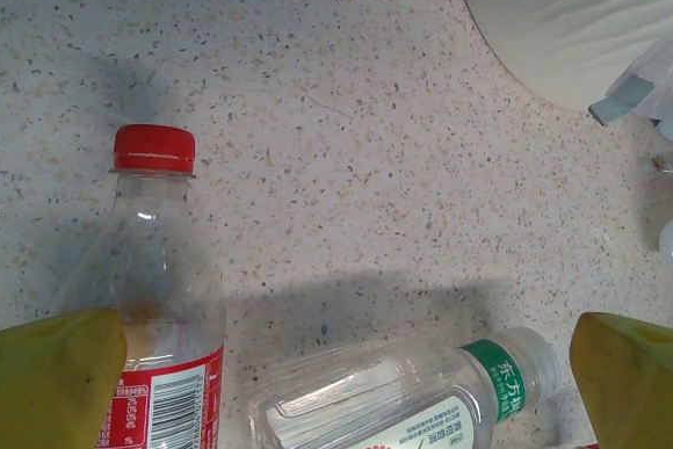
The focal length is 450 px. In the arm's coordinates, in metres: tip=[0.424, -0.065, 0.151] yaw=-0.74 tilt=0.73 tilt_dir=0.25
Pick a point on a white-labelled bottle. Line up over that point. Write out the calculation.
White-labelled bottle: pixel (415, 393)
Where the gripper would land: (221, 271)
Offset right in the image ≈ 0.075 m
Offset up in the image ≈ -0.051 m
Image right, in the arm's axes = (cos(yaw), sin(yaw)) = (cos(-0.74), sin(-0.74)) = (0.738, -0.674)
Image up, in the arm's axes = (-sin(yaw), cos(yaw)) = (0.674, 0.738)
Move = offset right × image right + offset up × image up = 0.075 × (0.738, -0.674) + (-0.051) × (0.674, 0.738) = (0.021, -0.088) m
Target = tip + move = (0.424, -0.065) + (0.021, -0.088) = (0.445, -0.153) m
Distance to move = √(0.021² + (-0.088)²) = 0.090 m
Lined up before moving (within 0.02 m)? 0.090 ≥ 0.02, so no
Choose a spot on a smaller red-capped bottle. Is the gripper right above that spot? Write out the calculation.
Smaller red-capped bottle: pixel (145, 268)
Where the gripper would land: (221, 271)
Offset right in the image ≈ -0.035 m
Offset up in the image ≈ 0.006 m
Image right, in the arm's axes = (cos(yaw), sin(yaw)) = (cos(-0.74), sin(-0.74)) = (0.738, -0.674)
Image up, in the arm's axes = (-sin(yaw), cos(yaw)) = (0.674, 0.738)
Move = offset right × image right + offset up × image up = -0.035 × (0.738, -0.674) + 0.006 × (0.674, 0.738) = (-0.022, 0.028) m
Target = tip + move = (0.424, -0.065) + (-0.022, 0.028) = (0.402, -0.037) m
Distance to move = √((-0.022)² + 0.028²) = 0.036 m
Lined up (within 0.02 m)? 0.036 ≥ 0.02, so no
